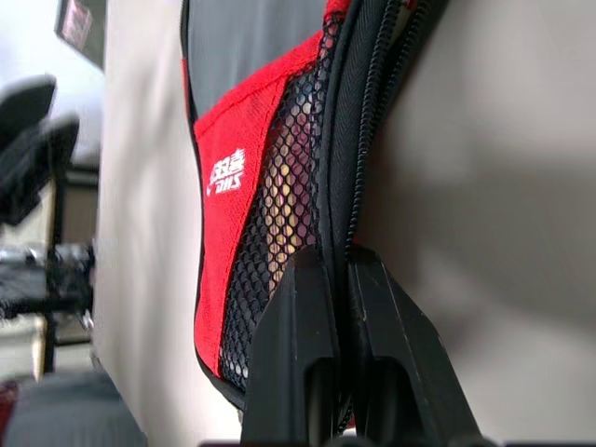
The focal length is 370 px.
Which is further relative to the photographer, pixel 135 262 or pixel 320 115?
pixel 135 262

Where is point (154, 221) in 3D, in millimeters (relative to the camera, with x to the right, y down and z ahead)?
(-124, -2, 328)

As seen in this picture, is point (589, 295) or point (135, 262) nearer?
point (589, 295)

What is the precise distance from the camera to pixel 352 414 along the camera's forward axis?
0.075 m

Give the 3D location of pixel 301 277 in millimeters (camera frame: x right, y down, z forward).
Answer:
(2, 11, 74)

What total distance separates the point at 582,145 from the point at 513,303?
3.9 centimetres

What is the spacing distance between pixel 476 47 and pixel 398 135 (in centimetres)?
3.1

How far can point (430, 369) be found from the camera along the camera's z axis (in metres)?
0.060

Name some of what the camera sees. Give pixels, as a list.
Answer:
- mesh pocket (279, 215)

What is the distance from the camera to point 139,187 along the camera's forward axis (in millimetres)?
374

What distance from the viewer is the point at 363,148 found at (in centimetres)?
8.4

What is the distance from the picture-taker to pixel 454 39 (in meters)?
0.098

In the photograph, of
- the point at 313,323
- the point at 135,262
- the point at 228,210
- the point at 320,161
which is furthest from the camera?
the point at 135,262

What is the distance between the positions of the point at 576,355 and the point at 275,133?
0.326 ft

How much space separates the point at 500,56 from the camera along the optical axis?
90 millimetres

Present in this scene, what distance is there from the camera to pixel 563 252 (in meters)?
0.082

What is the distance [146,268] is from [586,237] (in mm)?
332

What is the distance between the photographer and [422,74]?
0.342 ft
